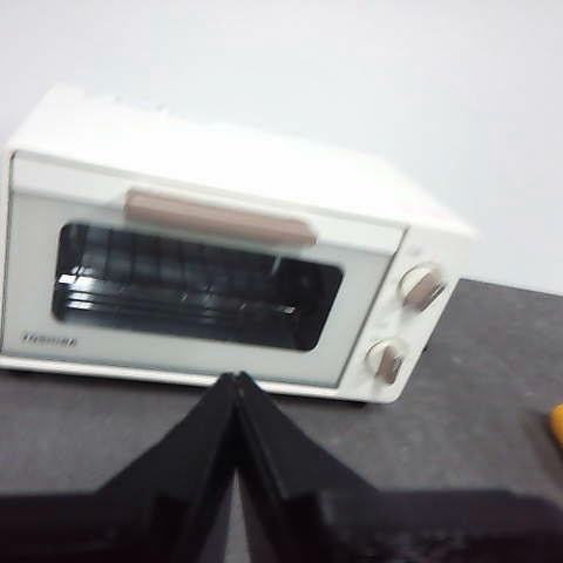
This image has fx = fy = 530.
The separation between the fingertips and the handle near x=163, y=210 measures 25 centimetres.
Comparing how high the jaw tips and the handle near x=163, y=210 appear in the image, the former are lower.
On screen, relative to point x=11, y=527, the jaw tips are higher.
